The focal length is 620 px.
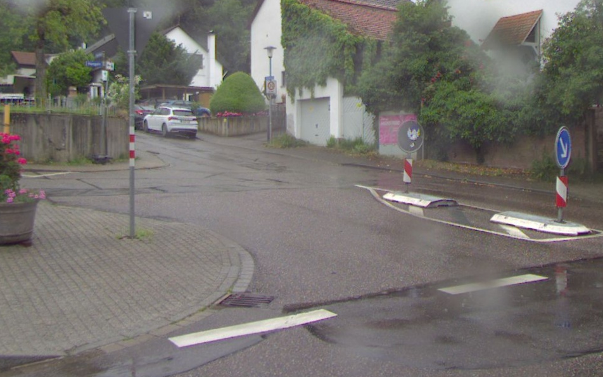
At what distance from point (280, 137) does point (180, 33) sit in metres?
33.7

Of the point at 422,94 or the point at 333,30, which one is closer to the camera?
the point at 422,94

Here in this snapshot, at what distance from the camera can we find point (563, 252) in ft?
34.4

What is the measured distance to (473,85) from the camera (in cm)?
2091

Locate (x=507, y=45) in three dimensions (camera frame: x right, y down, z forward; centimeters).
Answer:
(717, -480, 2171)

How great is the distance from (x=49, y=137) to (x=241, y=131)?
1655 centimetres

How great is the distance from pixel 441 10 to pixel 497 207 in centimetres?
1369

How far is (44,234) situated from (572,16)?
557 inches

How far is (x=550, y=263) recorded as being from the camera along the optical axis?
10536mm

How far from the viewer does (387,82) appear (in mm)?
23286

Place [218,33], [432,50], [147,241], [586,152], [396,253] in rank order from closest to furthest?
[147,241]
[396,253]
[586,152]
[432,50]
[218,33]

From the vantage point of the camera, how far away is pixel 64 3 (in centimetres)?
2406

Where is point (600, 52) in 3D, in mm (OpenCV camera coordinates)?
(7300, -3212, 15241)

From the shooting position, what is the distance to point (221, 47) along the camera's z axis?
70536mm

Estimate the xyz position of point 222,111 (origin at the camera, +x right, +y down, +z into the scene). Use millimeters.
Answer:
(-4263, -4021, 33244)

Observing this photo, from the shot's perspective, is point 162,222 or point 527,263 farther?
point 527,263

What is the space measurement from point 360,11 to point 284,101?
5.66m

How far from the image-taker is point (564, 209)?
10.5 metres

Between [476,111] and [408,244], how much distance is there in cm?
802

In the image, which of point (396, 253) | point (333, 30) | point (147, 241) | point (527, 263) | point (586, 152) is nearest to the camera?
point (147, 241)

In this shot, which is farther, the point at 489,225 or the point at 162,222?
the point at 489,225

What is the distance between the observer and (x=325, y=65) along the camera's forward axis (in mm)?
26905

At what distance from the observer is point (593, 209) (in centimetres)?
1035
